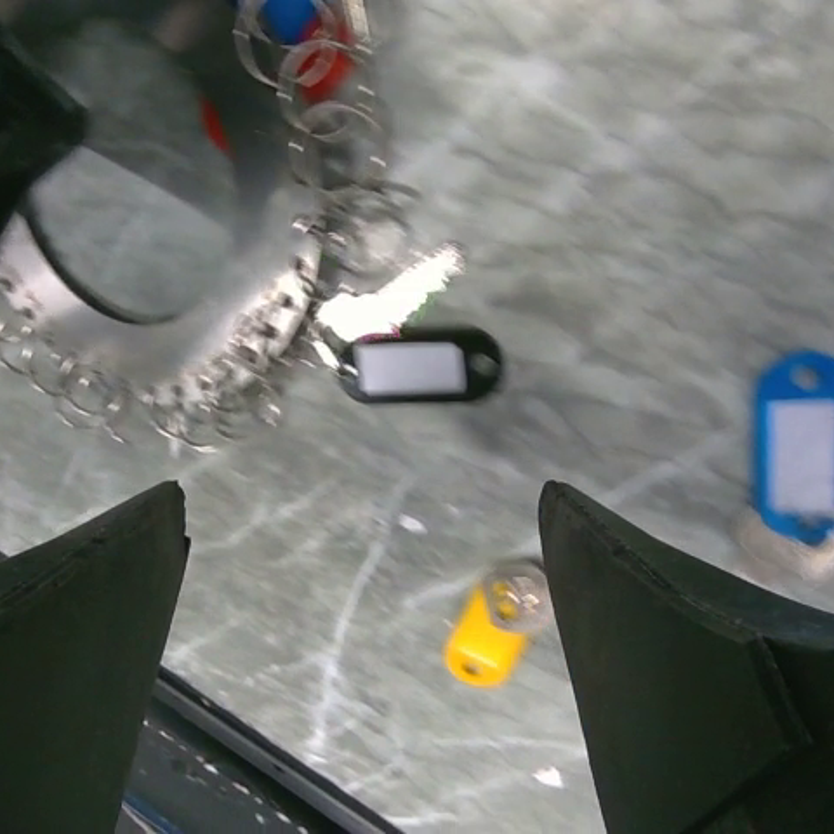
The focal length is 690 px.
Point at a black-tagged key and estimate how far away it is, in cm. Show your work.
Position in the image: (419, 364)
Edge pixels: (341, 366), (503, 363)
Size in pixels = √((503 - 341)² + (366 - 363)²) = 162 px
Real size ≈ 4.8 cm
Distance = focal length × real size / size in pixels = 690 × 4.8 / 162 = 20.4 cm
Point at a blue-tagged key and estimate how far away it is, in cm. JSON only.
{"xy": [807, 398], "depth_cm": 16.1}
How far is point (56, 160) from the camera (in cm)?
19.1
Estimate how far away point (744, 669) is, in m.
0.064
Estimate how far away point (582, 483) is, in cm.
19.3
